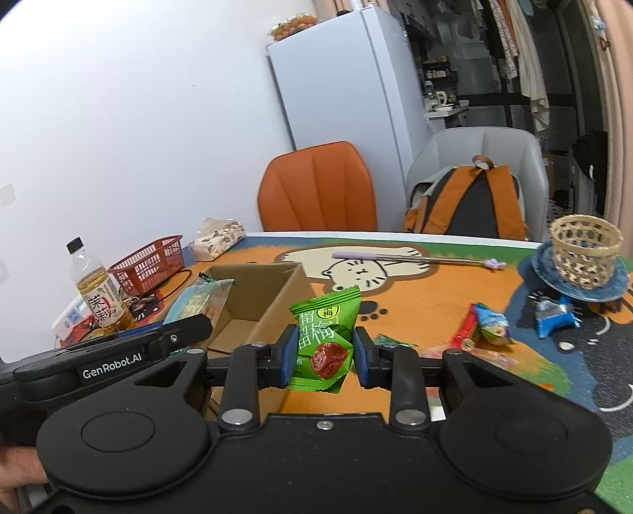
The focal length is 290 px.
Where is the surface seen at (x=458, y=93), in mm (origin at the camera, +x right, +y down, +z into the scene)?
(1407, -1756, 2508)

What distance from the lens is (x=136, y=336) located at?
0.417 ft

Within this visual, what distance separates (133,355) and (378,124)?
3.747 feet

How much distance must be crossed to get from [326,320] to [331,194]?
42.51 inches

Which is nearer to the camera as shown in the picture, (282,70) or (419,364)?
(419,364)

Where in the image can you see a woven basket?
(586,251)

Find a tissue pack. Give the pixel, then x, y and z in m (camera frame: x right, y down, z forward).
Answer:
[218,237], at (-0.274, -0.060, 0.731)

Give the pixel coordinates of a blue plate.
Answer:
[554,273]

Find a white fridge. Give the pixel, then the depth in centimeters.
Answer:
(348, 83), 101.8 centimeters

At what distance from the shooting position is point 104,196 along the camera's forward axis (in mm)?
685

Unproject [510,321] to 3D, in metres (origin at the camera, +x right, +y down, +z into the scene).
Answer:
(0.227, 0.074, 0.304)

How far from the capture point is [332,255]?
569 mm

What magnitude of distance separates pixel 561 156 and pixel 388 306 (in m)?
2.911

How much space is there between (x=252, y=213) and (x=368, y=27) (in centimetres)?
88.6

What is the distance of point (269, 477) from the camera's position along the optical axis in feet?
0.133

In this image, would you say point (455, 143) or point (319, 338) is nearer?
point (319, 338)

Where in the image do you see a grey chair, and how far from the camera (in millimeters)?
[455,150], 822 millimeters

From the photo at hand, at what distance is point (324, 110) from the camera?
3.699ft

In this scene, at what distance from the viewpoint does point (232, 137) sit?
3.441 ft

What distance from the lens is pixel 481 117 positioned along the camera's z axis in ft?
8.220

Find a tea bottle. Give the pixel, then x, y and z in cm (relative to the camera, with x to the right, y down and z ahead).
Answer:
[101, 291], at (-36.4, 5.0, 38.2)

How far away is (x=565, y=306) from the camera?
0.825ft

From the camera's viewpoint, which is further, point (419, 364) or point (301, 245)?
point (301, 245)
